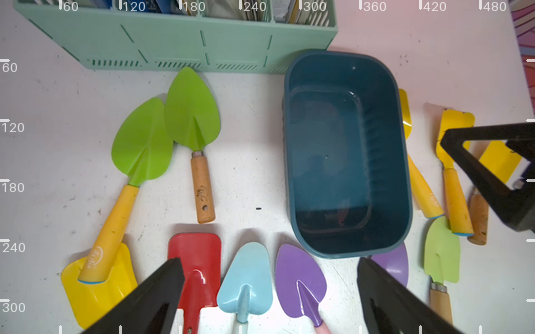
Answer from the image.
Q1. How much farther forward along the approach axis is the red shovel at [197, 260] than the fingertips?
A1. 100 millimetres

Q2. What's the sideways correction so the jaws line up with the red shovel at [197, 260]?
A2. left 91 millimetres

